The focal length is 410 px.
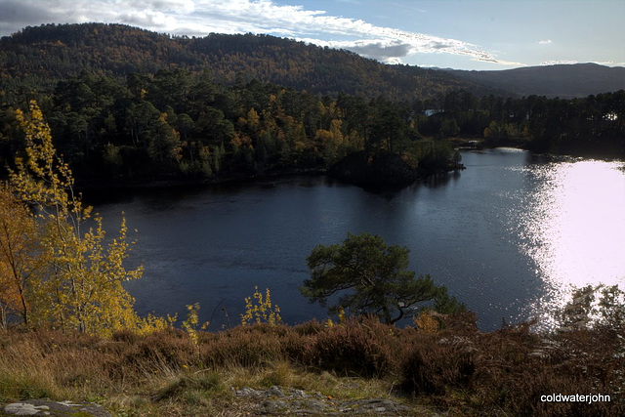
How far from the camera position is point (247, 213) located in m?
51.9

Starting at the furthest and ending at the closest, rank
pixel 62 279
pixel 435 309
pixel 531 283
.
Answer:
1. pixel 531 283
2. pixel 435 309
3. pixel 62 279

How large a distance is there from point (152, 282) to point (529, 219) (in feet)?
128

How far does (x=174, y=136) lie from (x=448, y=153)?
50.5 metres

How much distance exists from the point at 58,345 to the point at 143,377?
311 cm

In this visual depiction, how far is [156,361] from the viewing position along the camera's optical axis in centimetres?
739

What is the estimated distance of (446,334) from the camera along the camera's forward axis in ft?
26.1

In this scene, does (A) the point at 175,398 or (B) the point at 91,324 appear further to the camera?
(B) the point at 91,324

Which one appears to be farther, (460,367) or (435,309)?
(435,309)

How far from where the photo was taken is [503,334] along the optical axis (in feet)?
25.7

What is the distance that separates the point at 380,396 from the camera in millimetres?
5777

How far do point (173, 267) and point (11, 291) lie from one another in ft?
71.9

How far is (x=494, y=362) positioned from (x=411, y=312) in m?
17.4

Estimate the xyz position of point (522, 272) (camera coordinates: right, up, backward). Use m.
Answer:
(16.57, -5.07, -32.66)

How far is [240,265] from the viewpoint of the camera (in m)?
36.2

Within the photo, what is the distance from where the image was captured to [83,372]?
249 inches

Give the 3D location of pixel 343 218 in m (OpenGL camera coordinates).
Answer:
(3.62, -1.15, -48.84)

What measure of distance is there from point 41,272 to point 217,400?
1046 centimetres

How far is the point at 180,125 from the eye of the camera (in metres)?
79.4

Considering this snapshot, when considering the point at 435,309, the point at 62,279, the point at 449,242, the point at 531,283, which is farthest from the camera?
the point at 449,242

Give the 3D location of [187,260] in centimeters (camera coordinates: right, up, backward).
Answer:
(-1134, -468, -3750)

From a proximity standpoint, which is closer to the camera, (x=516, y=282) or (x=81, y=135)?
(x=516, y=282)

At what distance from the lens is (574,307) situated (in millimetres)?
13906
